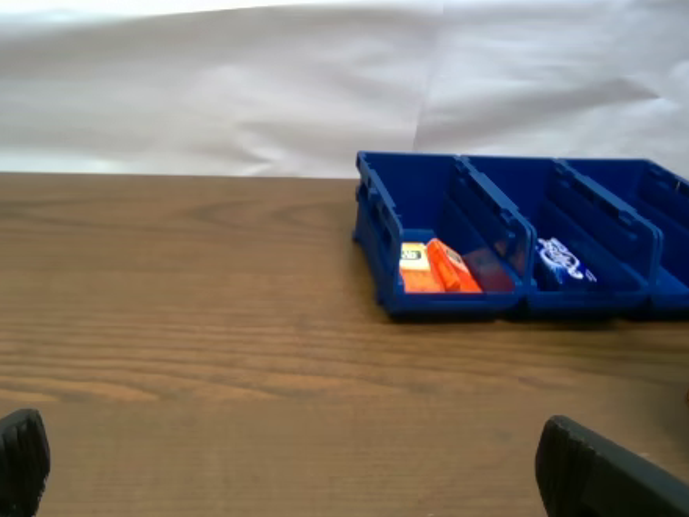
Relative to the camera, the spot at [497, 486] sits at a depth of 29 centimetres.
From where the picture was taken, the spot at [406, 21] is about 54 centimetres away.
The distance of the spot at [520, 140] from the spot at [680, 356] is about 32 centimetres.
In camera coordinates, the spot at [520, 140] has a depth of 64 centimetres.
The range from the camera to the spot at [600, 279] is 45 centimetres.
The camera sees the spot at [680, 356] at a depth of 41 centimetres.
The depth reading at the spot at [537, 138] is 64 centimetres.
